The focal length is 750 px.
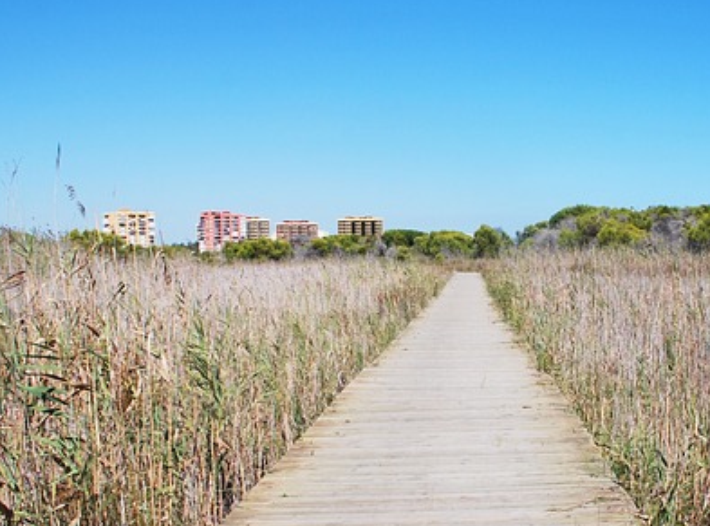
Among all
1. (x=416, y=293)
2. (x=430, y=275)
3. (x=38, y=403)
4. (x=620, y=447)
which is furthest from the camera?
(x=430, y=275)

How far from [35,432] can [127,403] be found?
0.43 meters

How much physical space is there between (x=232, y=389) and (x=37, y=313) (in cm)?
134

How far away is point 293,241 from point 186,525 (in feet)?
148

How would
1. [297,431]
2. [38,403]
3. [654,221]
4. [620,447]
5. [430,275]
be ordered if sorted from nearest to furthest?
[38,403], [620,447], [297,431], [430,275], [654,221]

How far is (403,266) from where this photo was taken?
70.5ft

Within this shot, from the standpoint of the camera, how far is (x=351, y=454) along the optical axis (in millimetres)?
4813

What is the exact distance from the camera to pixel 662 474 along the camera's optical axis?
11.2ft

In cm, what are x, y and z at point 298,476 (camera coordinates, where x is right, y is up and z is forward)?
(-32, -123, 432)

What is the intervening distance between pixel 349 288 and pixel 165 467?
25.4ft

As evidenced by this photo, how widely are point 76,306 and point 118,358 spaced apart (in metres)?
0.29

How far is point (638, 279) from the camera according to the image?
9.39 metres

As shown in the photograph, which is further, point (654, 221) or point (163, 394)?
point (654, 221)

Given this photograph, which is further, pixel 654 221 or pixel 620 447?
pixel 654 221

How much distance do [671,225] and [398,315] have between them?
21.0 metres

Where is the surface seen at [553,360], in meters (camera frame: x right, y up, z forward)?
(2.10, -1.03, 7.80)

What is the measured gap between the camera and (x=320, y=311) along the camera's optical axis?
8.85m

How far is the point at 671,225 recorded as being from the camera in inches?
1205

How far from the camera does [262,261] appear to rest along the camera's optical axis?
1778 centimetres

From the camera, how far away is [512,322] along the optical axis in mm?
12623

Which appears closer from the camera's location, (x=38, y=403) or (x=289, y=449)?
(x=38, y=403)

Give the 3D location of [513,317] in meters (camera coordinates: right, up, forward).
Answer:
(2.74, -0.94, 12.80)

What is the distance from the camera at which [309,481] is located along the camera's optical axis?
13.8 ft
